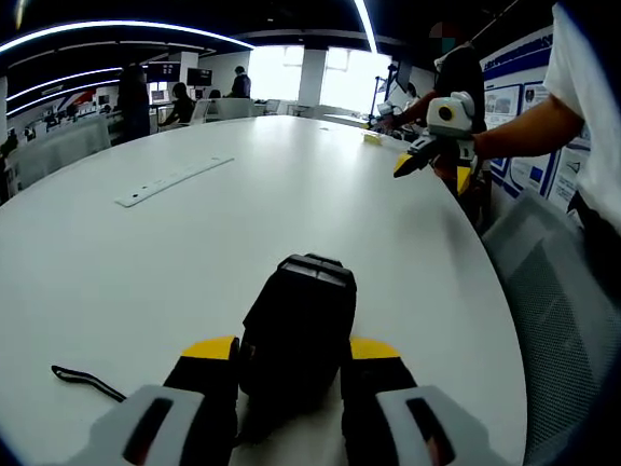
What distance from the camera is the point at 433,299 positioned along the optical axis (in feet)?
0.699

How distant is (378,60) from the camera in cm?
425.7

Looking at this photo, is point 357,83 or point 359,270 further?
point 357,83

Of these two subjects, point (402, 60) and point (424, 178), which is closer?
point (424, 178)

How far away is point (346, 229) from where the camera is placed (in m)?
0.304

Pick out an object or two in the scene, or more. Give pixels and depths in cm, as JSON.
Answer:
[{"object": "case", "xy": [299, 315], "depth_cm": 8.5}]

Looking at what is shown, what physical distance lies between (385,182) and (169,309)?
50.5 centimetres

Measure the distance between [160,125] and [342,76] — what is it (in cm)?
444.1

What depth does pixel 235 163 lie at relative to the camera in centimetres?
47.8

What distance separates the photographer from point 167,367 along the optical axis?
113 millimetres

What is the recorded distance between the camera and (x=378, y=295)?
0.210 metres

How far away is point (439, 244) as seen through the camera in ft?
1.027

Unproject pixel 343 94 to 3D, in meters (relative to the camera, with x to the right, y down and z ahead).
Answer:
(0.864, -3.486, 4.920)

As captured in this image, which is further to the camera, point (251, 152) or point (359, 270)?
point (251, 152)

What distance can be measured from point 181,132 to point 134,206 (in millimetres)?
727

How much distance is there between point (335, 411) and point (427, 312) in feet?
0.445

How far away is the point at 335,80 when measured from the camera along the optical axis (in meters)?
4.830

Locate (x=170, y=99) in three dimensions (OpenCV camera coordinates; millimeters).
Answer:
(-2162, -2113, 2611)
